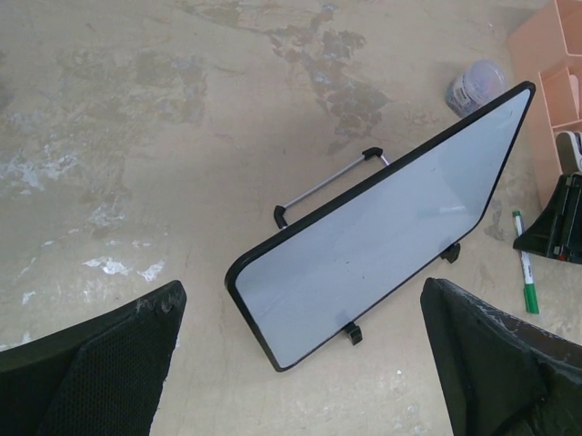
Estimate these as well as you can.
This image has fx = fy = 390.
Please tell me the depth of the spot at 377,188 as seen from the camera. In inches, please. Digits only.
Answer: 10.4
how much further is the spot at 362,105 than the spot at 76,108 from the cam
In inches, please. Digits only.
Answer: 2.8
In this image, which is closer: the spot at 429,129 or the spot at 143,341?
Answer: spot at 143,341
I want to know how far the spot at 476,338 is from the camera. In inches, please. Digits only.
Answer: 3.9
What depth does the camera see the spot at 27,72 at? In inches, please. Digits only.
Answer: 16.3
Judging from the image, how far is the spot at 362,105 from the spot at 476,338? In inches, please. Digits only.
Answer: 16.9
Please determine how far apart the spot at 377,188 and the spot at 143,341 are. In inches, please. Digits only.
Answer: 7.5
